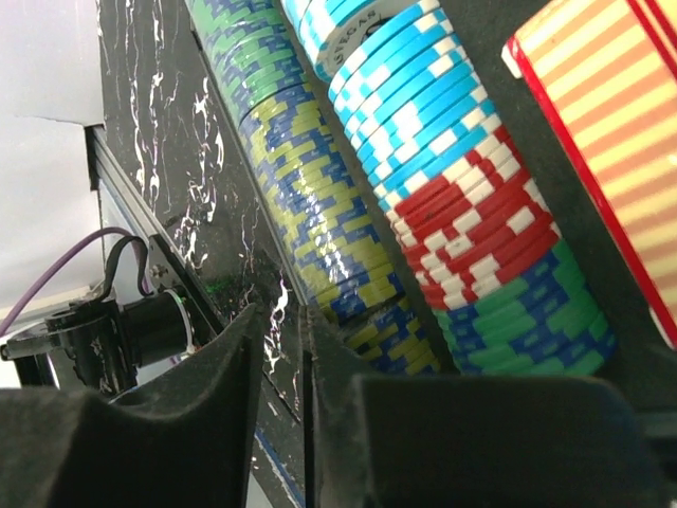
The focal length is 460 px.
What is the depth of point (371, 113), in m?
0.111
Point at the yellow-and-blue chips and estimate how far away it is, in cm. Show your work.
Location: (319, 212)
Edge pixels: (267, 98), (363, 313)
Apparent span = sqrt((363 - 267)^2 + (313 - 98)^2) = 235 px
Real span ≈ 7.7 cm
Distance = focal length * real span / apparent span = 460 * 7.7 / 235 = 15.1 cm
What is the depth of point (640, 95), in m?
0.074
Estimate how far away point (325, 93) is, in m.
0.146
